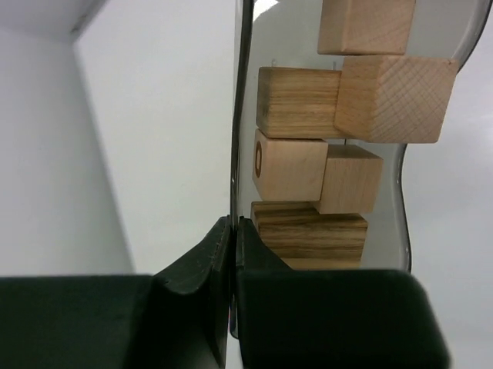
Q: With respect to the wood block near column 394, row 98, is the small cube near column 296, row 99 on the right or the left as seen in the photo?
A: left
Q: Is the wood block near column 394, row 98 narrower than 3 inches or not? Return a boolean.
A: true
